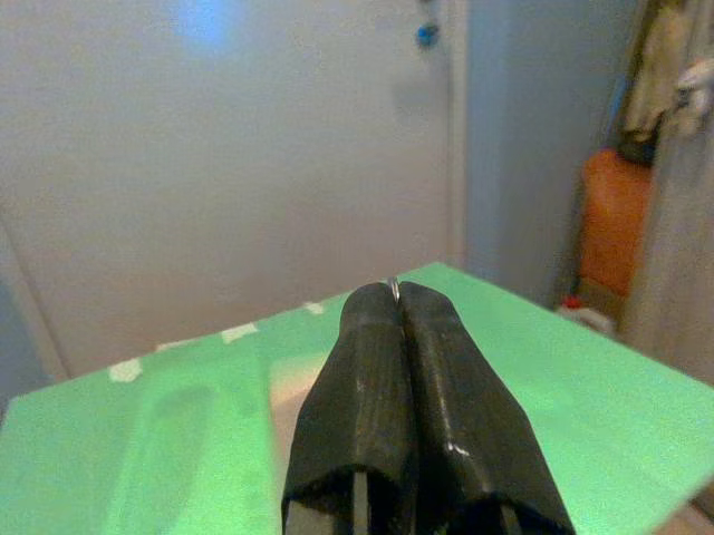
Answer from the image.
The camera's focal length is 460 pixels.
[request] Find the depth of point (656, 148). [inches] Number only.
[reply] 35.4
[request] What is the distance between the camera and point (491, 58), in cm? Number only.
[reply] 94.7
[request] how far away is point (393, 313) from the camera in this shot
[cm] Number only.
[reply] 8.4
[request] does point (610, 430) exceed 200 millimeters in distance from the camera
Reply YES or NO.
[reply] YES
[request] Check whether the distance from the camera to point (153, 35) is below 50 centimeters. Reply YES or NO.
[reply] NO
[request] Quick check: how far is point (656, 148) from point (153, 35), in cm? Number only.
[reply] 95.8
